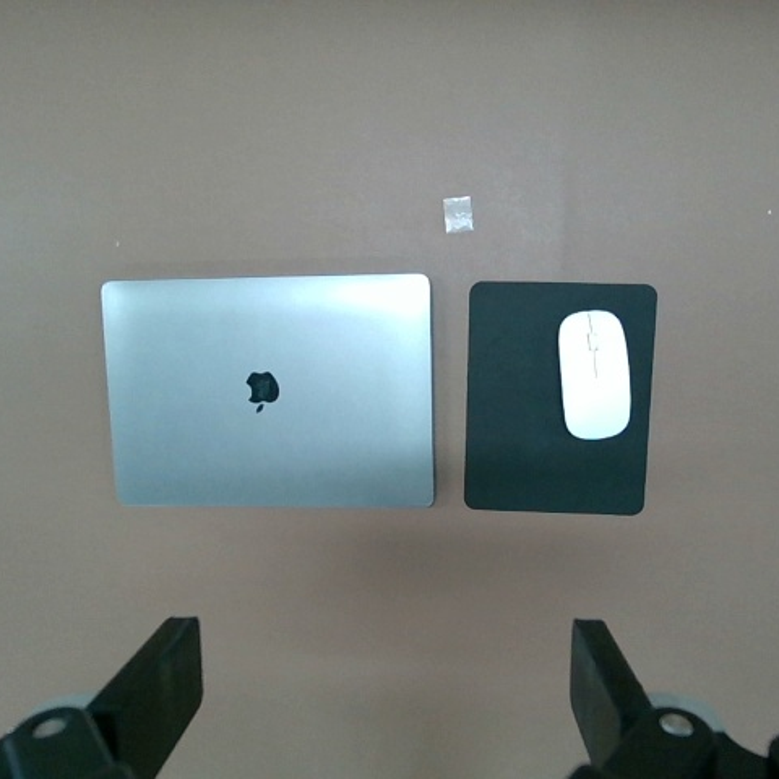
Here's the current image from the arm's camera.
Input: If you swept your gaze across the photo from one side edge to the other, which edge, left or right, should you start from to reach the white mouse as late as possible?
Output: left
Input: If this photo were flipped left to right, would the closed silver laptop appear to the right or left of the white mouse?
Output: right
